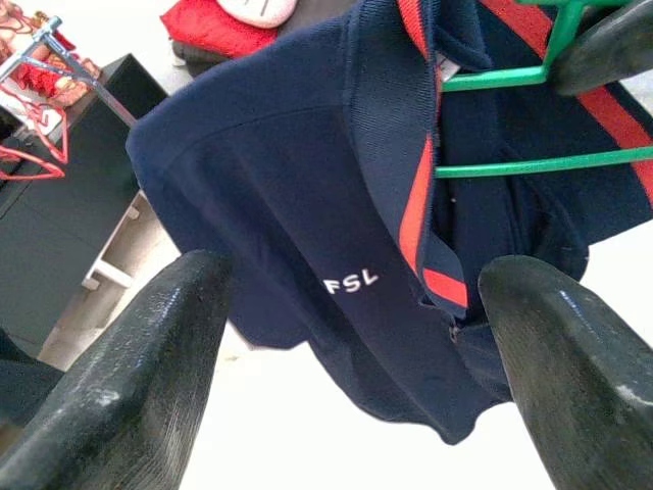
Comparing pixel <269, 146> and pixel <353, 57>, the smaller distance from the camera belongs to pixel <353, 57>.
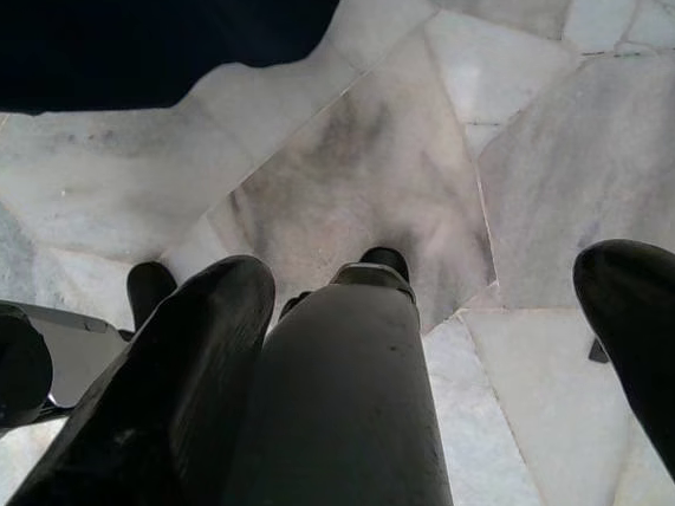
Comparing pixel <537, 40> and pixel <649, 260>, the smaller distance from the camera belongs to pixel <649, 260>.
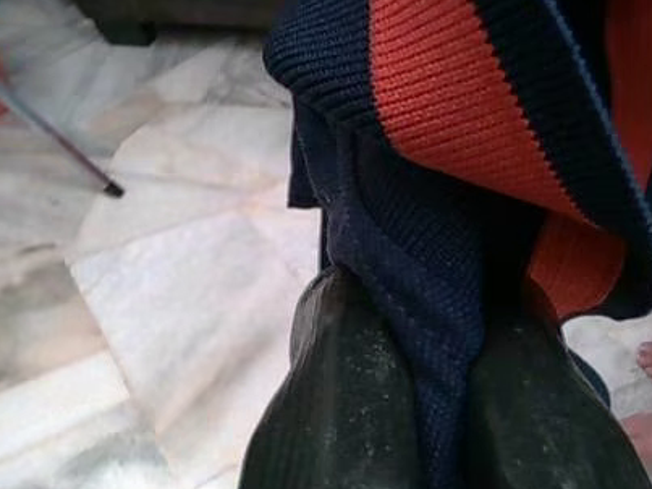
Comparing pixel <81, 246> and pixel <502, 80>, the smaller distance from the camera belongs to pixel <502, 80>.
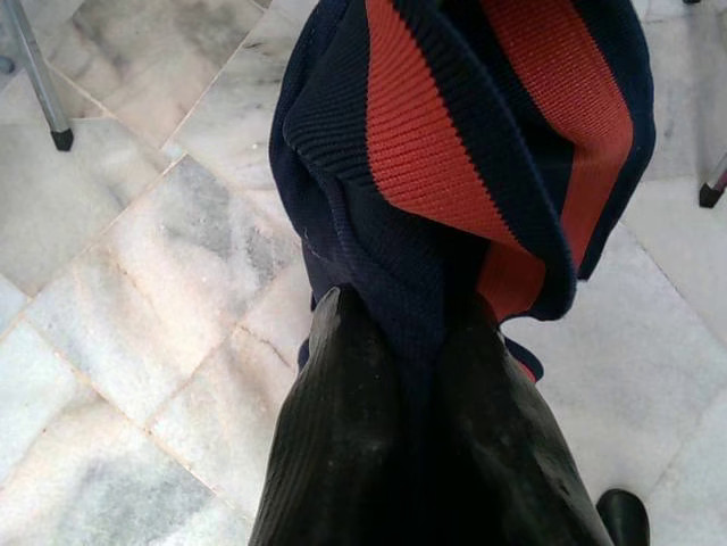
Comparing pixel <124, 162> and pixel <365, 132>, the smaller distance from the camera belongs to pixel <365, 132>.
